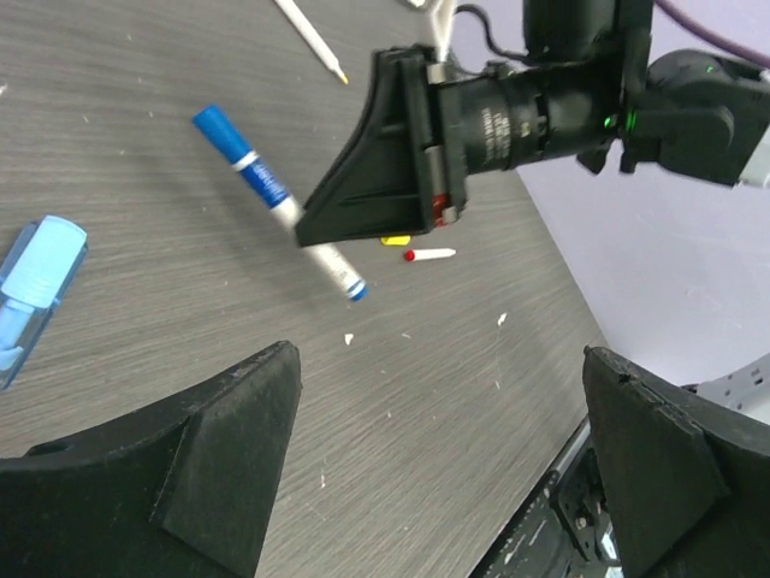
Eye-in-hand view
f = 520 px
Estimate the left/right move needed to align the gripper with the short white pen @ 430,255. Answer in a sentence.
Relative to the jaws, the side-to-side position of the short white pen @ 430,255 is 0.6 in left.
How much farther forward along the approach axis is the short white pen @ 430,255 than the fingertips? Answer in a sentence.
Projected onto the approach axis, the distance from the fingertips to the short white pen @ 430,255 comes to 10.7 in.
